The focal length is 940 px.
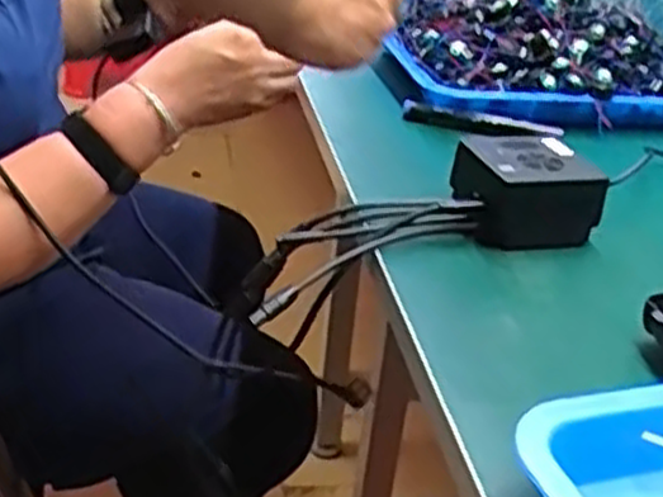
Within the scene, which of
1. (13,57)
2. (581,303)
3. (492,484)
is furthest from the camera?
(13,57)

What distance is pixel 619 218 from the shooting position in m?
0.68

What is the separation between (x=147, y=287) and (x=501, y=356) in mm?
562

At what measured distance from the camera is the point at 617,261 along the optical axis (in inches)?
24.01

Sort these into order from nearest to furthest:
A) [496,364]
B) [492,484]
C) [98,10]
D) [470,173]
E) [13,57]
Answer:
[492,484], [496,364], [470,173], [13,57], [98,10]

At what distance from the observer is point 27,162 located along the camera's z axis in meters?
0.70

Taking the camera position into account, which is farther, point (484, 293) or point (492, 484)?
point (484, 293)

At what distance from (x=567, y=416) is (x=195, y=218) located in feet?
2.68

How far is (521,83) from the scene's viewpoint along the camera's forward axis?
0.81 metres

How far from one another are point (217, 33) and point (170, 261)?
44.2cm

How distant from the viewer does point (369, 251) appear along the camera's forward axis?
576 millimetres

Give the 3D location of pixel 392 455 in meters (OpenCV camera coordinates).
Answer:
(0.079, 0.270, 1.230)

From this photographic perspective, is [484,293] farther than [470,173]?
No

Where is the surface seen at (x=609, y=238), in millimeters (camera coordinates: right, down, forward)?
(188, -6, 639)

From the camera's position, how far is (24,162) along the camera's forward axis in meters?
0.70

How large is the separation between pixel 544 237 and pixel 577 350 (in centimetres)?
11.3

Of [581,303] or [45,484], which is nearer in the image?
[581,303]

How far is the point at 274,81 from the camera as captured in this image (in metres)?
0.76

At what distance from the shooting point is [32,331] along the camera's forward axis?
871 mm

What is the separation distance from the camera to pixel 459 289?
0.56 meters

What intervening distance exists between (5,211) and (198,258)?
476mm

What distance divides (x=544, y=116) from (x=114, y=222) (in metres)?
0.47

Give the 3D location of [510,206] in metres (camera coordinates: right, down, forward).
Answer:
(0.111, -0.026, 0.583)
